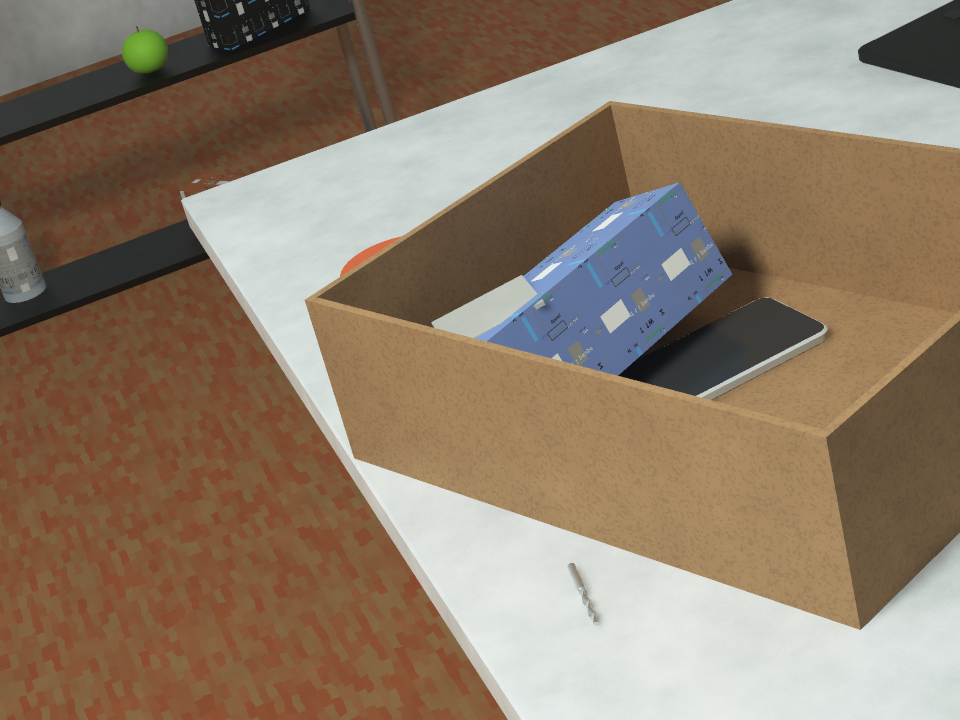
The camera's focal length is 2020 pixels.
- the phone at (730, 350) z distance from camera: 1.3 m
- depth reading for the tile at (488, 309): 1.3 m
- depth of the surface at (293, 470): 2.6 m
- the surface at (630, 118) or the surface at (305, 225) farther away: the surface at (305, 225)
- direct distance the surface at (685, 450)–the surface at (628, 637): 0.1 m
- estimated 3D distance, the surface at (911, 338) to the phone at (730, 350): 0.1 m
